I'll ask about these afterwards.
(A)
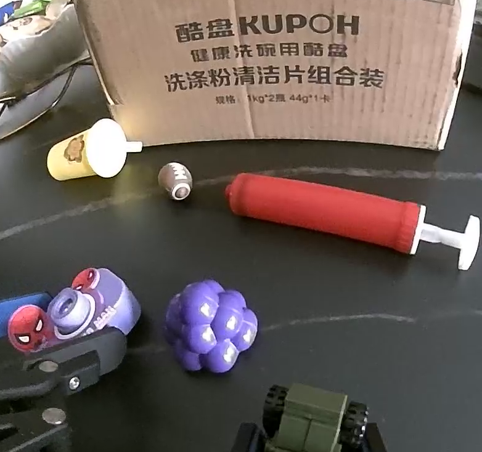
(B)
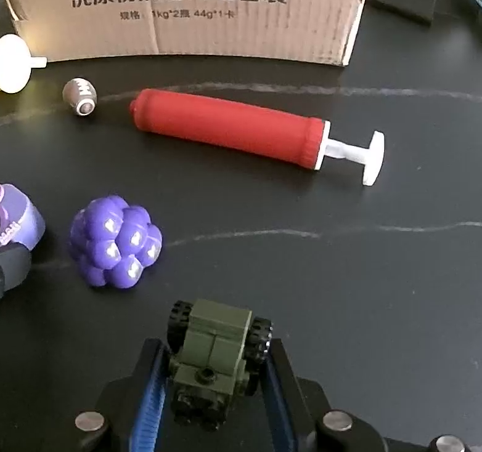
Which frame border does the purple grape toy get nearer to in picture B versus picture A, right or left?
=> Left
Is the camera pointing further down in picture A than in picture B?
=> No
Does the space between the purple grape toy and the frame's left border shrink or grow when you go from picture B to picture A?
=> Grow
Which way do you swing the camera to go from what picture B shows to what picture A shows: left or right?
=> Left
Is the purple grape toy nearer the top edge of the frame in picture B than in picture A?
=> Yes
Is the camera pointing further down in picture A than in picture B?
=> No
